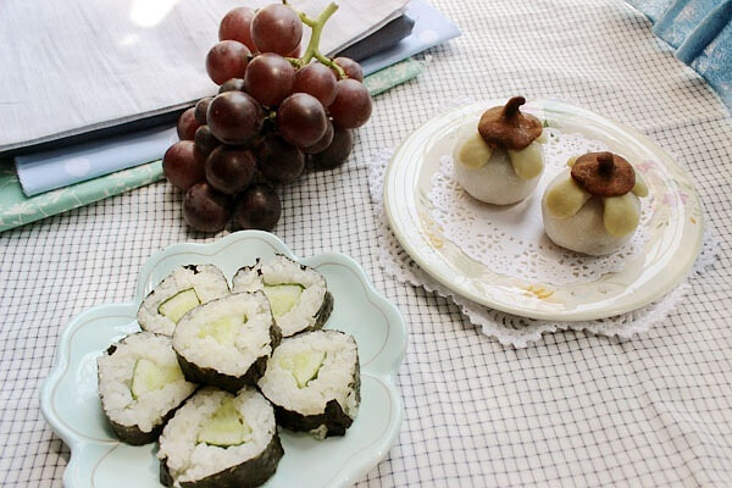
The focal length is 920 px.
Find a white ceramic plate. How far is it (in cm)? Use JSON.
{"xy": [526, 293], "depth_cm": 46.5}
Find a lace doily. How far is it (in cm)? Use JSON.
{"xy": [513, 322], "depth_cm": 46.8}
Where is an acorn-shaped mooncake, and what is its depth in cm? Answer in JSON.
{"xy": [593, 204], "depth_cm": 46.7}
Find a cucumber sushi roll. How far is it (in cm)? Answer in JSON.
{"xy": [140, 386], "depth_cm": 39.6}
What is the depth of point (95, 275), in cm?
49.3
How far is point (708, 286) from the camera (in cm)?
48.5
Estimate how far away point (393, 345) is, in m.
0.428
